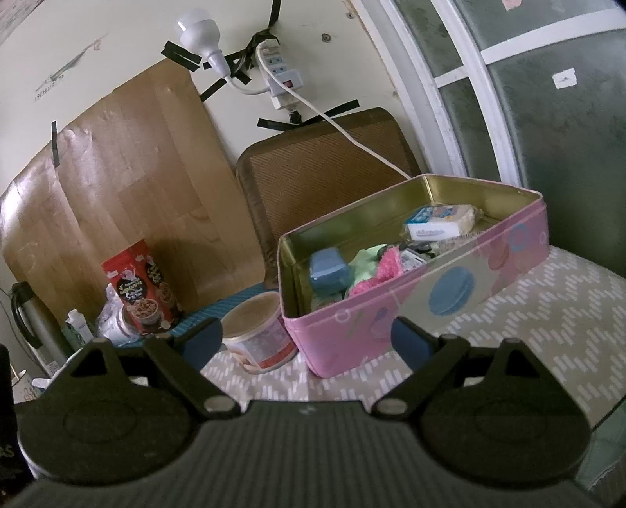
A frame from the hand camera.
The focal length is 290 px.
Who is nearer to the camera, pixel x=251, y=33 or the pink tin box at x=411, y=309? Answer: the pink tin box at x=411, y=309
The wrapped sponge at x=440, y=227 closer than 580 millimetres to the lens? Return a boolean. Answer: true
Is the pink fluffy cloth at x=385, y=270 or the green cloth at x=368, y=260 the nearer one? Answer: the pink fluffy cloth
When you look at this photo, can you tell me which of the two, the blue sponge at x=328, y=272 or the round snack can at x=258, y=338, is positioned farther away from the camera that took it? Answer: the blue sponge
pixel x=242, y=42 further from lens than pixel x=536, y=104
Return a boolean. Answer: true
